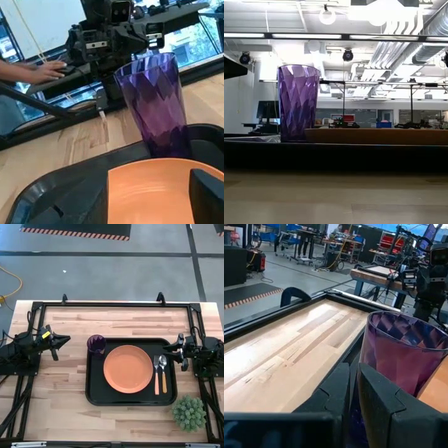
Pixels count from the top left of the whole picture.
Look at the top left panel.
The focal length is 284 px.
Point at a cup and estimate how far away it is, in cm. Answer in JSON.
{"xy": [152, 101], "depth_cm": 37.9}
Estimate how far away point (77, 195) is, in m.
0.080
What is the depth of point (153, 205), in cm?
36.1
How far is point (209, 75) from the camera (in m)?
0.762
